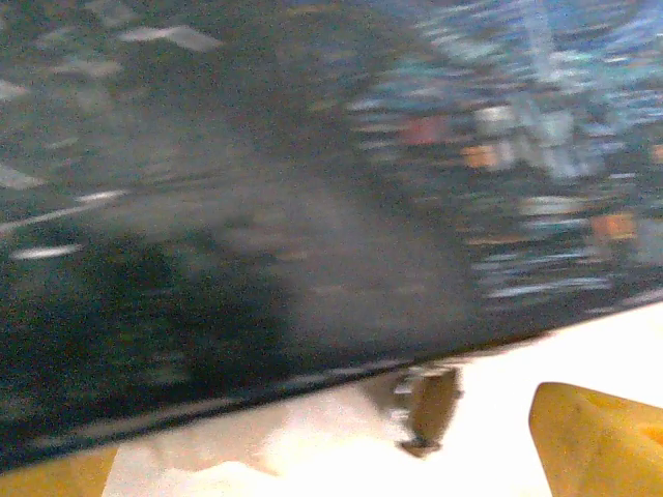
Seen from the camera, the point at (451, 462) lies further off than the point at (71, 469) by about 7.1 cm.
Seen from the camera, the point at (198, 460) lies further off than the point at (620, 442) by about 4.9 cm.
Seen from the camera, the point at (517, 466) lies further off than the point at (622, 459) by about 9.2 cm.
